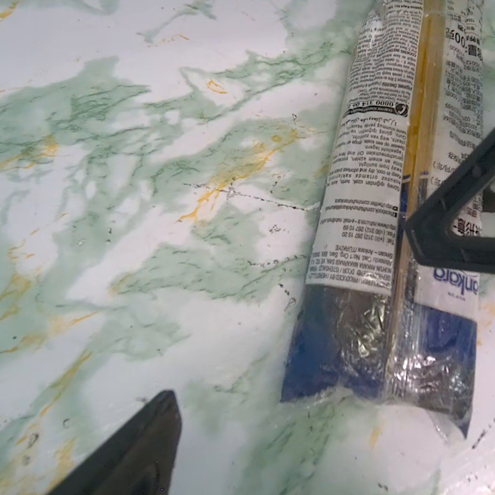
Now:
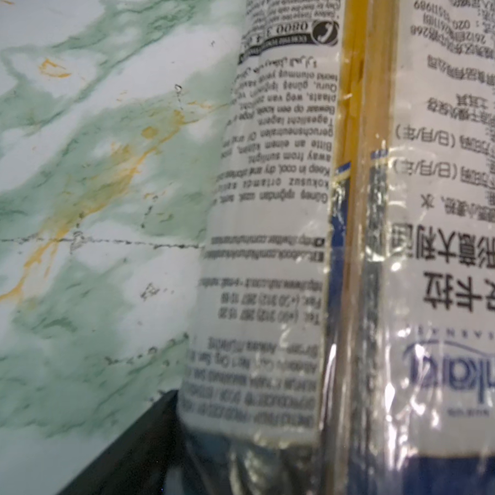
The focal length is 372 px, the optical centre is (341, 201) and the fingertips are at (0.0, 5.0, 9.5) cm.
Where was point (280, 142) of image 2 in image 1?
[377, 158]
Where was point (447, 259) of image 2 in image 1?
[452, 228]
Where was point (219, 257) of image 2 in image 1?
[341, 208]
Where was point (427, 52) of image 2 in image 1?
[450, 129]
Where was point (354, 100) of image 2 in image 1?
[411, 145]
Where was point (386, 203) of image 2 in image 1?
[427, 197]
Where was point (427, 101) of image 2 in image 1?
[448, 153]
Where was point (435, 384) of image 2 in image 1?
[443, 280]
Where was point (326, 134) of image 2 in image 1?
[400, 159]
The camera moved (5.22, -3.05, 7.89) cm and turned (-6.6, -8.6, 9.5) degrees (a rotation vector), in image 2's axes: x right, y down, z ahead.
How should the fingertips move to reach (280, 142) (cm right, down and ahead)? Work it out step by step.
Same point in image 1: (377, 158)
Lens distortion: small
With the camera's turn undone = (377, 158) rotated by (6.6, 8.6, -9.5) degrees = (424, 102)
Shift in x = 424 - 280 = 144 px
Pixels from centre = 424 - 341 = 83 px
Depth = (focal length * move right - pixels from centre * move ahead) / shift = (372 * 5.22 - 83 * 7.89) / 144 = (1941.84 - 654.87) / 144 = 1286.97 / 144 = 8.9 cm
Right of the camera = (x - centre x) * depth / focal length = (280 - 341) * 8.9 / 372 = -1.5 cm
Down from the camera = (y - centre y) * depth / focal length = (142 - 201) * 8.9 / 372 = -1.4 cm
Offset = (right, down, depth) - fingertips = (-1.5, -1.4, 8.9) - (0.0, 5.0, 9.5) = (-1.5, -6.4, -0.6) cm
Would the fingertips close on that exact spot? no
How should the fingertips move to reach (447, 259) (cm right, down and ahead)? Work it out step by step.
Same point in image 1: (452, 228)
Lens distortion: small
With the camera's turn undone = (452, 228) rotated by (6.6, 8.6, -9.5) degrees = (516, 161)
Shift in y = 161 - 259 = -98 px
Pixels from centre = 161 - 201 = -40 px
Depth = (focal length * move down - pixels from centre * move ahead) / shift = (372 * (-3.05) - (-40) * 7.89) / (-98) = (-1134.6 - (-315.6)) / (-98) = -819 / (-98) = 8.4 cm
Right of the camera = (x - centre x) * depth / focal length = (447 - 341) * 8.4 / 372 = 2.4 cm
Down from the camera = (y - centre y) * depth / focal length = (259 - 201) * 8.4 / 372 = 1.3 cm
Offset = (right, down, depth) - fingertips = (2.4, 1.3, 8.4) - (0.0, 5.0, 9.5) = (2.4, -3.7, -1.1) cm
Would the fingertips close on that exact spot? no
